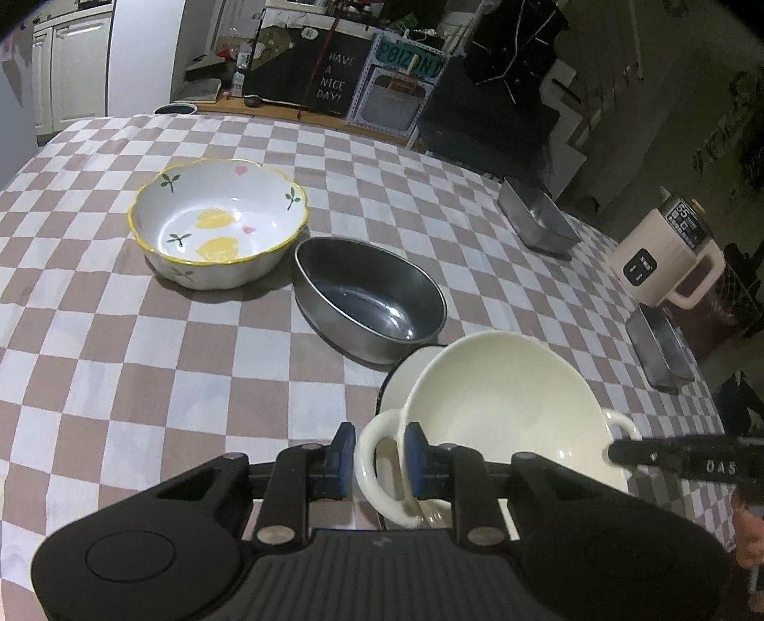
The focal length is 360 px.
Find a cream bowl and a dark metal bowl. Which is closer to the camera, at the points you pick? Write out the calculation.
Cream bowl: at (506, 406), depth ≈ 22.8 cm
Dark metal bowl: at (373, 306), depth ≈ 29.1 cm
Comparison: 22.8 < 29.1
Answer: cream bowl
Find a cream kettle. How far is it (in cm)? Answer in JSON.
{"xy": [669, 258], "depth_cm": 47.5}
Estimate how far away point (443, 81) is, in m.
1.471
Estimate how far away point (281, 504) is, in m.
0.072
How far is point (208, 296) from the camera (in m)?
0.245
